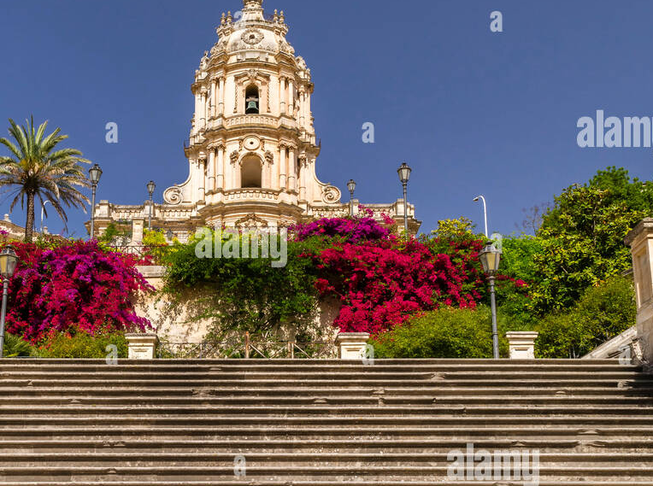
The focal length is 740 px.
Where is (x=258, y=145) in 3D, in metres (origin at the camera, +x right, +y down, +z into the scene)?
(-4.65, -6.58, 50.07)

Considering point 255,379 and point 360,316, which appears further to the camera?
point 360,316

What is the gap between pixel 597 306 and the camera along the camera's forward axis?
19650mm

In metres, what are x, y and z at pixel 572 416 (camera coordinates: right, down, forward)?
(3.23, 2.31, 10.07)

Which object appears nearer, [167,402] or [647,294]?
[167,402]

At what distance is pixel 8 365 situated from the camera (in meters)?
11.7

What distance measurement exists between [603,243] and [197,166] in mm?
33192

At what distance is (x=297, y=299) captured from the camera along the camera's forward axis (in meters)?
22.6

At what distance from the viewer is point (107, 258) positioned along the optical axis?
22032mm

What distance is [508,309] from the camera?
2481cm

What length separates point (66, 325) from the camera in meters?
21.2

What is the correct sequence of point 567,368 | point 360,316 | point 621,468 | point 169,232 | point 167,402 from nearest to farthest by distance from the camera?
point 621,468 < point 167,402 < point 567,368 < point 360,316 < point 169,232

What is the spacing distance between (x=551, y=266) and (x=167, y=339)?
13.3 metres

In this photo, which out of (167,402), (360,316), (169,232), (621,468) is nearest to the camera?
(621,468)

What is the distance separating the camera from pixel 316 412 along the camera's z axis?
10154 millimetres

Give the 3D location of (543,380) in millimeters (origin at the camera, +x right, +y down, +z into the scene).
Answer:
(3322, 2142, 11747)

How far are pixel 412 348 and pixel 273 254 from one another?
6.64 m

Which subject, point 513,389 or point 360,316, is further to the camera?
point 360,316

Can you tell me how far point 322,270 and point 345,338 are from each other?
27.7ft

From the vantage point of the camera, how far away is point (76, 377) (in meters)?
11.3

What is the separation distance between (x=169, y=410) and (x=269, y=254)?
12874mm

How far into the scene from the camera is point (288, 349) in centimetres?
2164

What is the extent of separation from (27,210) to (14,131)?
5017 millimetres
